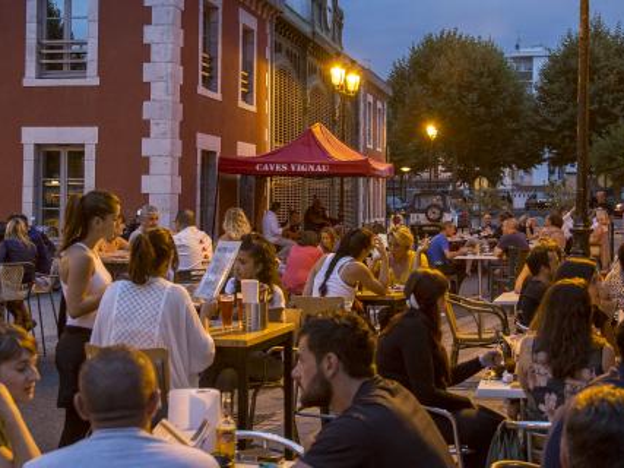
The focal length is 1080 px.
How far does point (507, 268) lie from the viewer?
19.5 meters

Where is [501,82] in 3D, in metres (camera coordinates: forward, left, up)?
(52.27, -9.18, 7.31)

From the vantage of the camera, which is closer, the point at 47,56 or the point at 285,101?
the point at 47,56

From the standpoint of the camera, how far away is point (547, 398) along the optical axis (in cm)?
519

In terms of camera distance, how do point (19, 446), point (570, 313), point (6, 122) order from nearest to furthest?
point (19, 446) < point (570, 313) < point (6, 122)

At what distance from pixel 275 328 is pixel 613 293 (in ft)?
13.3

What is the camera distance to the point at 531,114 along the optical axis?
173ft

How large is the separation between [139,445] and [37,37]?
55.5 feet

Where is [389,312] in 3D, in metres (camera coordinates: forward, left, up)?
(9.19, -0.66, -0.67)

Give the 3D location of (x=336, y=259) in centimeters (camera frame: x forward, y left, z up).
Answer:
(966, -22, -23)

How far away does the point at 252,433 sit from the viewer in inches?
173

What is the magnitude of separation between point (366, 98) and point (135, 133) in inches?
793

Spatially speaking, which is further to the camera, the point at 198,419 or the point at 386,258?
the point at 386,258

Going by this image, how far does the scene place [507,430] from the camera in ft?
17.7

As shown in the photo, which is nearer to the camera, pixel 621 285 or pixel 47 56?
pixel 621 285

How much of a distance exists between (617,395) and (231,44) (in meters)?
19.8

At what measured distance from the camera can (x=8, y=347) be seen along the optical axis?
3.95 m

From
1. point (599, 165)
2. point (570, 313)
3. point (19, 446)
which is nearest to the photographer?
point (19, 446)

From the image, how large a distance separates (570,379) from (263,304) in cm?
245

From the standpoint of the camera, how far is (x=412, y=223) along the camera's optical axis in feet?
99.6

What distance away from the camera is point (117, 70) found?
1854cm

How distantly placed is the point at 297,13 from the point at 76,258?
858 inches

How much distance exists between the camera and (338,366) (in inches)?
140
